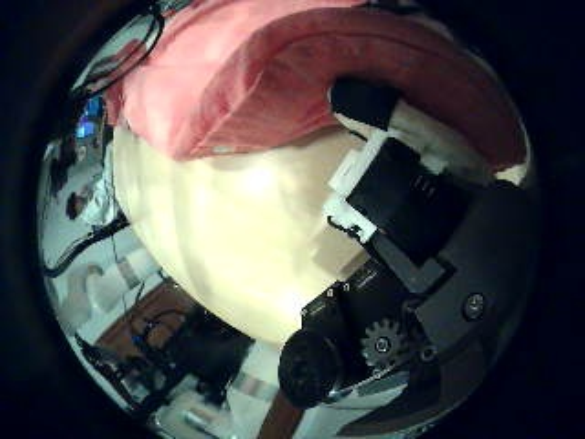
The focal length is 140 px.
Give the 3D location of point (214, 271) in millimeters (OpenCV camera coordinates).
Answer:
(-98, 74, 163)

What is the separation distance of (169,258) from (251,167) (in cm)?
28.4

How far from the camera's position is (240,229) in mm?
119

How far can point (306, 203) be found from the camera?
91 mm

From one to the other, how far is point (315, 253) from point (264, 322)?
6.37 inches

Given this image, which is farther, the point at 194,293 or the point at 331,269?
the point at 194,293

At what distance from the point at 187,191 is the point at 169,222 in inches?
3.50

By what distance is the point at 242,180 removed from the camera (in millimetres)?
100

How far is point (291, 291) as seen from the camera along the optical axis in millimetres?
126

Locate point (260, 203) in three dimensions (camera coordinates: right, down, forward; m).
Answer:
(-0.021, -0.009, 0.102)

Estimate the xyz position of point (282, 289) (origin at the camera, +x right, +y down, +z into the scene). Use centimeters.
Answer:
(-0.6, 7.5, 13.0)

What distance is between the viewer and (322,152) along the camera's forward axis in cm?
7.6

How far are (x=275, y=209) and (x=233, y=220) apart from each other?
0.144 ft

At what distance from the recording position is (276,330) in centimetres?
17.2

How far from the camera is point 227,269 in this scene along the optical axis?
14.9cm

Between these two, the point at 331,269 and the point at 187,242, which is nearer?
the point at 331,269

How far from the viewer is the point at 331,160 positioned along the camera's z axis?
76mm

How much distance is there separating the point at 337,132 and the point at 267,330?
0.27 meters

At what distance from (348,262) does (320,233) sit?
3.2 centimetres

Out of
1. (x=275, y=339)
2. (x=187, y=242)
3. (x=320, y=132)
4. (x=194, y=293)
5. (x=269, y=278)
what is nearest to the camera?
(x=320, y=132)

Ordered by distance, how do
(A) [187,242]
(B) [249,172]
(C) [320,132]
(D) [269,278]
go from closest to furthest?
(C) [320,132]
(B) [249,172]
(D) [269,278]
(A) [187,242]

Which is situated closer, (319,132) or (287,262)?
(319,132)

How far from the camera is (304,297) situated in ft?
0.41
